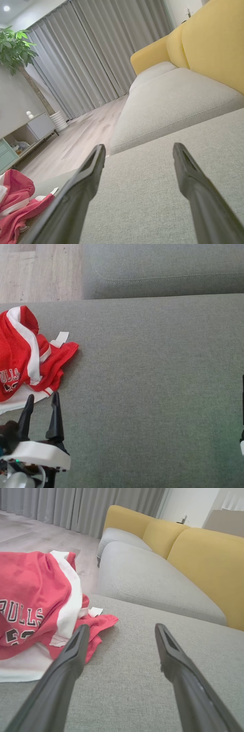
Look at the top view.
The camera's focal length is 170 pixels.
How far is the plant located at (x=11, y=50) from the spot at (x=63, y=208)?
A) 939 centimeters B) 235 centimeters C) 592 centimeters D) 373 centimeters
Answer: D
Identify whichever of the spot at (x=207, y=223) and the plant located at (x=11, y=50) lies farther from the camera.
A) the plant located at (x=11, y=50) B) the spot at (x=207, y=223)
Answer: A
how far away is the spot at (x=72, y=194) from the spot at (x=63, y=18)
A) 296 centimeters B) 420 centimeters C) 597 centimeters
Answer: B
Between the spot at (x=79, y=35) and the spot at (x=72, y=194), which is nearer the lens?
A) the spot at (x=72, y=194) B) the spot at (x=79, y=35)
Answer: A
Give the 3D distance separating the spot at (x=207, y=223) and the spot at (x=54, y=142).
A) 311 centimeters B) 166 centimeters C) 88 centimeters D) 585 centimeters
Answer: A
